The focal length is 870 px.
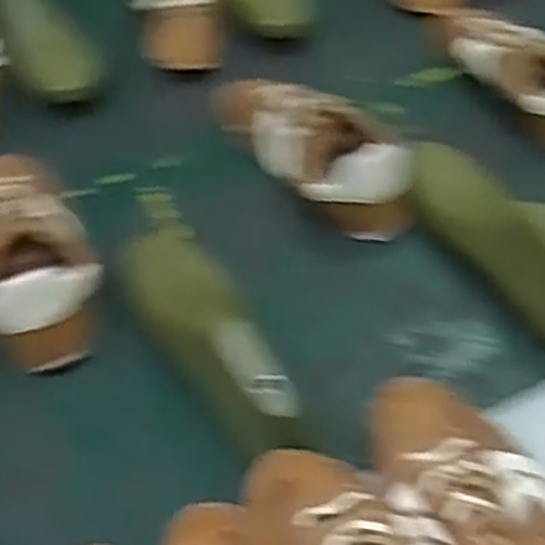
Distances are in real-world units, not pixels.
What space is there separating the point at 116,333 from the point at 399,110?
1.294 feet

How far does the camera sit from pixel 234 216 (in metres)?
0.846

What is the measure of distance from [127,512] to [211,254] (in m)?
0.248

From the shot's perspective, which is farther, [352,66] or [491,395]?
[352,66]

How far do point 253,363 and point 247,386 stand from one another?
18 millimetres

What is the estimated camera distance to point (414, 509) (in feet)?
1.766

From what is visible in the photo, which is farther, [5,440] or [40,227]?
[40,227]

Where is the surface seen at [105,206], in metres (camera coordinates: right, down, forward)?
(-0.159, -0.062, 0.846)

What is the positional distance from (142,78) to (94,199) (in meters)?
0.210

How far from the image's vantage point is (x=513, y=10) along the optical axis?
40.29 inches

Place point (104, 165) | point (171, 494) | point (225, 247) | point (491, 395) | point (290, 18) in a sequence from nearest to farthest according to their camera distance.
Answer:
point (491, 395)
point (171, 494)
point (225, 247)
point (104, 165)
point (290, 18)

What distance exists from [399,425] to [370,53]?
0.585 m

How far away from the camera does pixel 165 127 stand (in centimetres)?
96.6

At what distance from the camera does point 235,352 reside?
62.5cm

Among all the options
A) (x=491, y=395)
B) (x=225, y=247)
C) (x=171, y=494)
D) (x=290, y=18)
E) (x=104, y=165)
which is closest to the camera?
(x=491, y=395)

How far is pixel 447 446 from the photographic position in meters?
0.578

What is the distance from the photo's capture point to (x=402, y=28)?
106.0cm

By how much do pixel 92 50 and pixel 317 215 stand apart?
0.351 meters

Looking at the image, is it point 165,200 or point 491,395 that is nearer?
point 491,395

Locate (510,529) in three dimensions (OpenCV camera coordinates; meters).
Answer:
(0.143, 0.155, 0.512)

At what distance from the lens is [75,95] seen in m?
0.965

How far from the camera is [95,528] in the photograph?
716 mm

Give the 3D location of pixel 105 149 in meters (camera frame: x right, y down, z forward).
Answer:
(-0.175, -0.129, 0.935)
